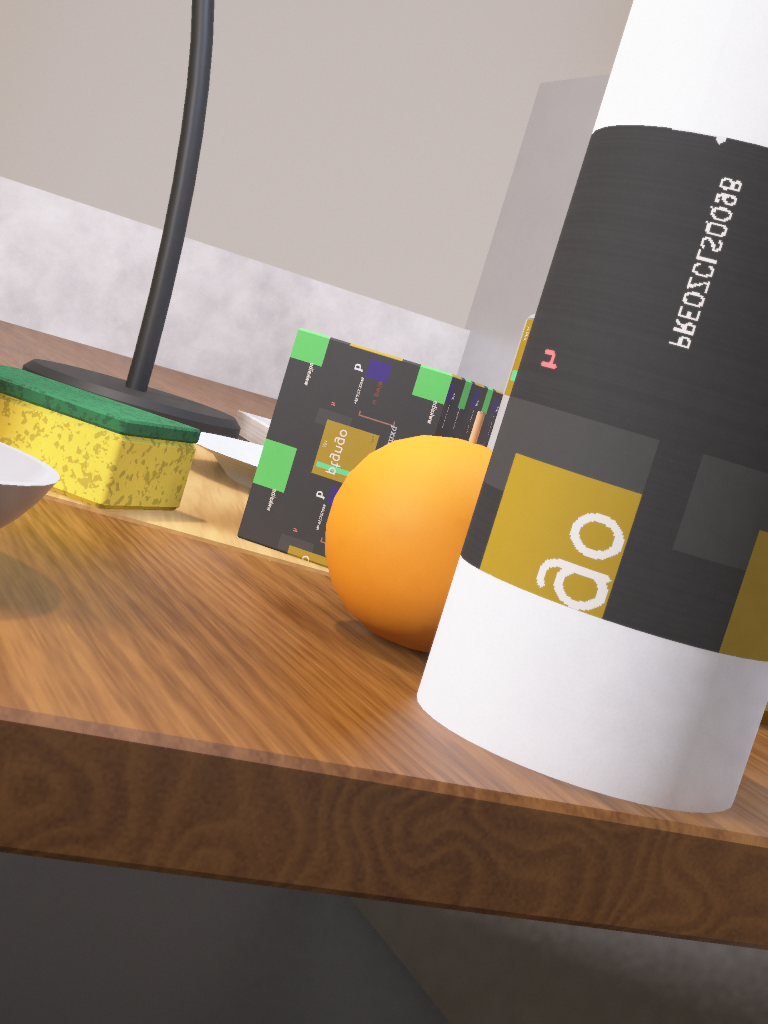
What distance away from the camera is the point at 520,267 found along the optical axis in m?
1.96

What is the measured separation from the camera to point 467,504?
1.376 feet

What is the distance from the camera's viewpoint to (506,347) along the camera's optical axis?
1938mm

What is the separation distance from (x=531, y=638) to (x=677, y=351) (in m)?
0.08

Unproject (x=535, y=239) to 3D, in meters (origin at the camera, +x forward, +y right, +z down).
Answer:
(1.936, 0.205, -0.368)

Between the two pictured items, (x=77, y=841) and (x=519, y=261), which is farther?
(x=519, y=261)

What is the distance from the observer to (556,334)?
35.5 cm

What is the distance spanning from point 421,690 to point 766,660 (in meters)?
0.09

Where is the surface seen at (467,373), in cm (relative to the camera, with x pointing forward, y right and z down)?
(202.3, 11.8, -19.6)

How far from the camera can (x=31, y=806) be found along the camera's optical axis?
0.27 m

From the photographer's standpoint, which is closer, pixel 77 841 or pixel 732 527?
pixel 77 841

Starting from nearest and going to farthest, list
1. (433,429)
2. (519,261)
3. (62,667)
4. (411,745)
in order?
(62,667) < (411,745) < (433,429) < (519,261)

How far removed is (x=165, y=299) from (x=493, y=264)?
1.13m

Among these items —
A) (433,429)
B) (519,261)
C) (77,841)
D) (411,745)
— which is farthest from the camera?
(519,261)

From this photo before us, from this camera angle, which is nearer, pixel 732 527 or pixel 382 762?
pixel 382 762

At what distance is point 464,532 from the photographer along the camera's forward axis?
1.369 feet

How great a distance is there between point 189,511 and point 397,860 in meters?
0.31

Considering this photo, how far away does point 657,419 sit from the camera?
335 mm

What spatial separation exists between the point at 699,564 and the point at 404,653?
128 mm

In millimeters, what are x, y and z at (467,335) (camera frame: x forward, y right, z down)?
(2046, 119, -252)

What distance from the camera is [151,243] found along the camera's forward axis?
1.85m

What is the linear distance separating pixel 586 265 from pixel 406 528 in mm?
103

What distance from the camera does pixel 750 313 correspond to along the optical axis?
330mm
